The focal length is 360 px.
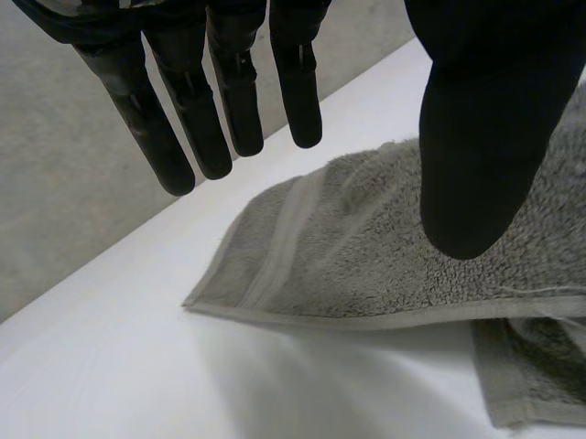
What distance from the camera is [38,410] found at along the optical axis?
330 millimetres

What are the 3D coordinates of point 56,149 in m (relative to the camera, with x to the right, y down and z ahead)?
(-0.379, -0.117, 0.569)

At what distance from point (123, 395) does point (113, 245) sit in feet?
1.333

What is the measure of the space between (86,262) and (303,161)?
16.73 inches

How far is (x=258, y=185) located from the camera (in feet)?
1.737

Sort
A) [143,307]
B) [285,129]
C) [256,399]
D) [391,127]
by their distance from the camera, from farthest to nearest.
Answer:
[285,129], [391,127], [143,307], [256,399]

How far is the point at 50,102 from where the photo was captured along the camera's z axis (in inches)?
21.67

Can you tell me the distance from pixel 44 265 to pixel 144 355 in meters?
0.401

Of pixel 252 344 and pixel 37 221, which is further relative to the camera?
pixel 37 221

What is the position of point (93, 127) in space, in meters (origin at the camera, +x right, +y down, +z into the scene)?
(-0.329, -0.156, 0.587)

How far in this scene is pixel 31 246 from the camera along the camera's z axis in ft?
1.912

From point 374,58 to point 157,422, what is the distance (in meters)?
0.821

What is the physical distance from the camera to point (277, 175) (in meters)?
0.523

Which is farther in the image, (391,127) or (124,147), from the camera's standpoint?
(124,147)

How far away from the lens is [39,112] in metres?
0.547

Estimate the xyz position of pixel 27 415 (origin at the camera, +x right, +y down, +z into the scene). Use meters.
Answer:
(-0.247, 0.180, 0.332)

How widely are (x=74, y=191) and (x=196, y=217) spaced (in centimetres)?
22.6

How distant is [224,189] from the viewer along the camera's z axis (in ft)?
1.942

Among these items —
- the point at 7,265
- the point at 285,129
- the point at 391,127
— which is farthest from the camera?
the point at 285,129

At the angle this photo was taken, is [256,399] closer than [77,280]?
Yes

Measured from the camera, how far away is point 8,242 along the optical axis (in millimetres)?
567

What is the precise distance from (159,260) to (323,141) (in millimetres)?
292

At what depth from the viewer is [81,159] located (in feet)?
1.933
